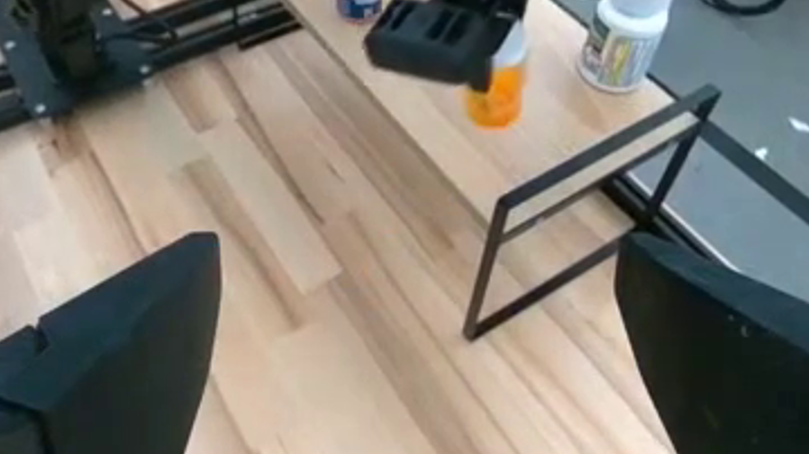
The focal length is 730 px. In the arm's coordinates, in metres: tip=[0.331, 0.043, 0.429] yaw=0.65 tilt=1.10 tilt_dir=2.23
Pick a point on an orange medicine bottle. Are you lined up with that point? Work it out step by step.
Orange medicine bottle: at (486, 115)
Spot straight below the gripper: below the picture
Offset right in the picture ~ 0.075 m
Offset up in the picture ~ 0.294 m
Picture right, in the arm's axes = (cos(yaw), sin(yaw)) = (cos(0.65), sin(0.65)) = (0.796, 0.605)
Picture up, in the arm's axes = (-sin(yaw), cos(yaw)) = (-0.605, 0.796)
Move = offset right * picture right + offset up * picture up = 0.075 * (0.796, 0.605) + 0.294 * (-0.605, 0.796) = (-0.118, 0.279) m
New position = tip + move = (0.331, 0.043) + (-0.118, 0.279) = (0.213, 0.322) m
Length of the move = sqrt((-0.118)**2 + 0.279**2) = 0.303 m
Lined up (within 0.02 m)? 0.303 >= 0.02, so no
